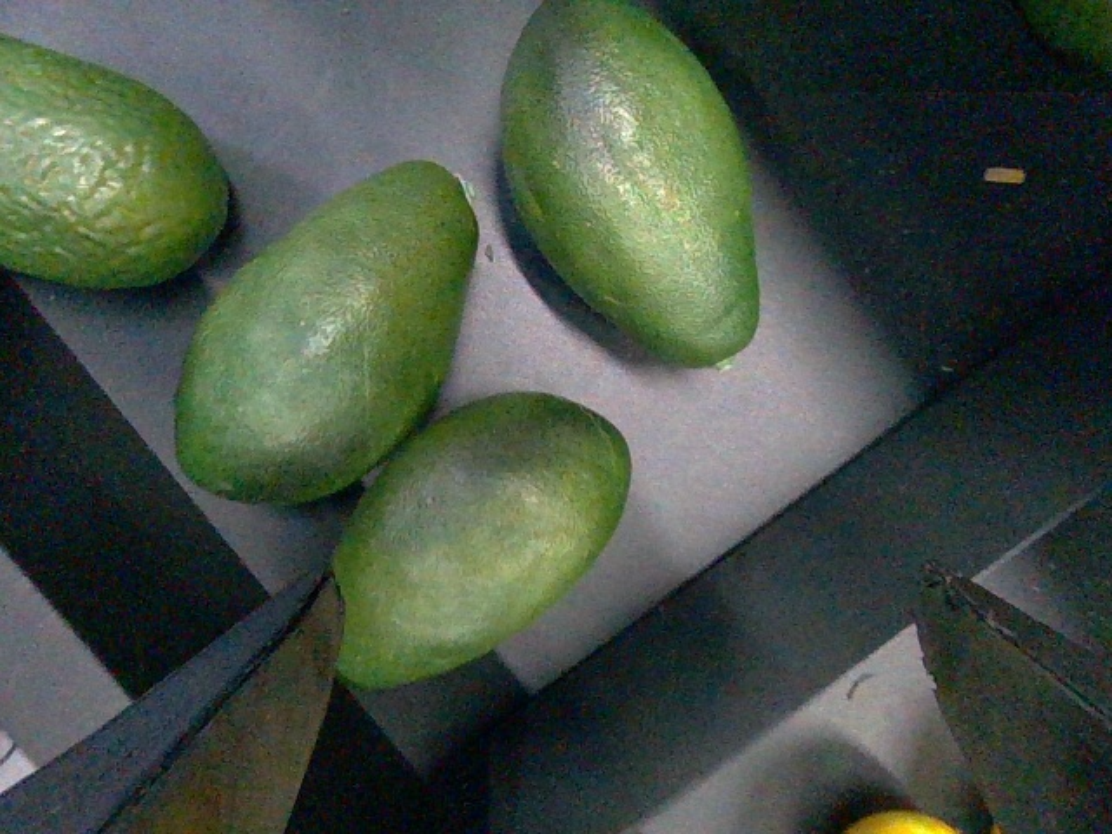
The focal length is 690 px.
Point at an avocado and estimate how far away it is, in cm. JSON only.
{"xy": [318, 357], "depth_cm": 14.9}
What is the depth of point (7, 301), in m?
0.19
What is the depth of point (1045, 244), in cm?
21.5
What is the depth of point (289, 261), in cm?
15.2
